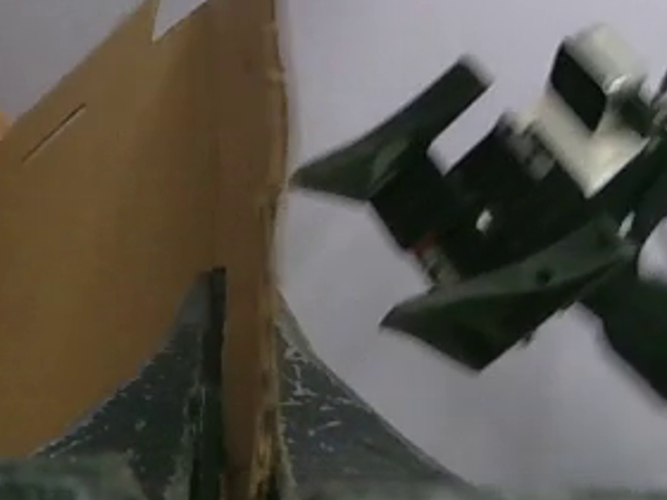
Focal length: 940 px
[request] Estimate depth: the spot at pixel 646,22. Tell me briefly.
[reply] Close to 804 mm.
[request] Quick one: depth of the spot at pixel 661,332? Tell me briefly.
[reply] 531 mm, roughly.
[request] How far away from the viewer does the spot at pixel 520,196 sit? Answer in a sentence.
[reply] It's 501 mm away.
